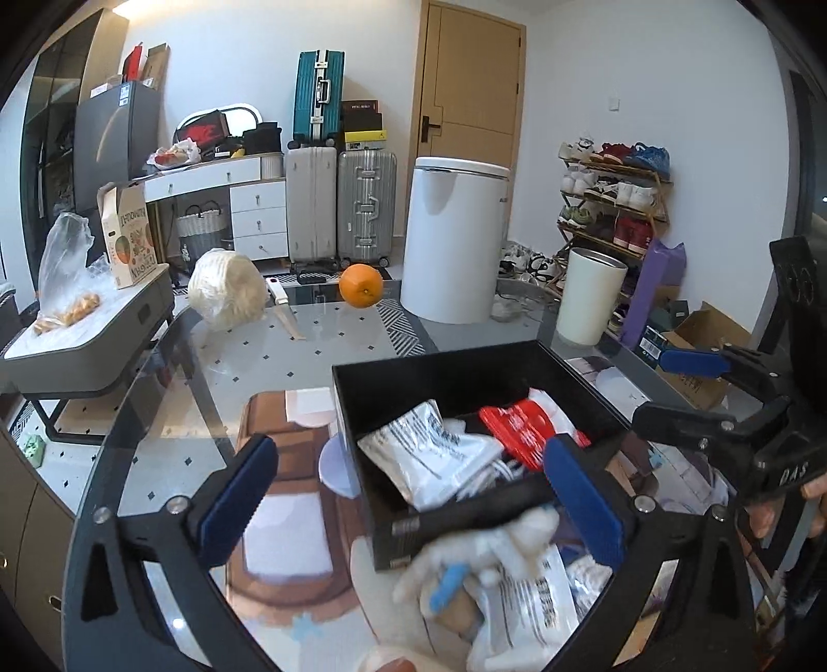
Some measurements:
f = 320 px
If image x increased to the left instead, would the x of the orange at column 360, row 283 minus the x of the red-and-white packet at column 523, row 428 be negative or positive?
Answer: Positive.
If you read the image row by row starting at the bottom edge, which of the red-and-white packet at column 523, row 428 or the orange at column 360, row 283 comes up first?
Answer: The red-and-white packet.
